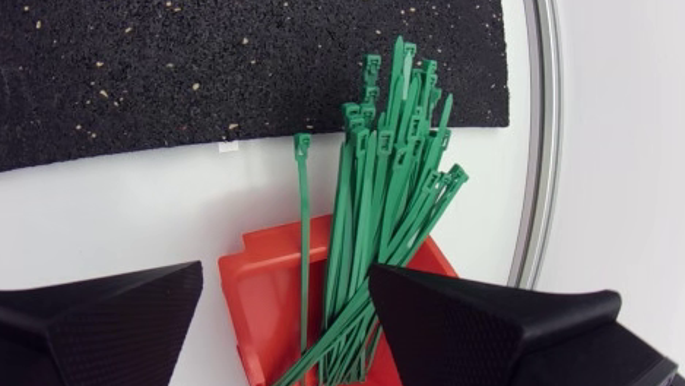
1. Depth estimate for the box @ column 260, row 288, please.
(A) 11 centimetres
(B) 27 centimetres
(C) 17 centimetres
(B) 27 centimetres
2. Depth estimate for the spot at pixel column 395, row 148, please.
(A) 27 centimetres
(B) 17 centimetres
(B) 17 centimetres
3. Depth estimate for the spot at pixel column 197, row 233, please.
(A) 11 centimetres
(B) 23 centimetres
(B) 23 centimetres
